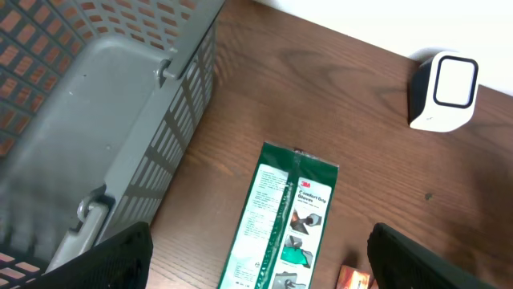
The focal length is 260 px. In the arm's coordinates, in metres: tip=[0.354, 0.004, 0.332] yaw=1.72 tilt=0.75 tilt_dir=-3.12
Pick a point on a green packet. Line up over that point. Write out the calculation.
Green packet: at (273, 255)
Where the gripper would land: (232, 223)
Gap right in the image: about 0.065 m
Gap up in the image: about -0.047 m
Image right, in the arm's axes = (cos(yaw), sin(yaw)) = (cos(1.72), sin(1.72)) = (-0.149, 0.989)
Image up, in the arm's axes = (-sin(yaw), cos(yaw)) = (-0.989, -0.149)
Move = gap right * image right + gap up * image up = 0.065 * (-0.149, 0.989) + (-0.047) * (-0.989, -0.149) = (0.037, 0.071) m
Goal = tip + move = (0.354, 0.004) + (0.037, 0.071) = (0.391, 0.075) m
Length of the move = sqrt(0.037^2 + 0.071^2) = 0.080 m
Lined up to begin with (within 0.02 m)? 0.080 >= 0.02, so no
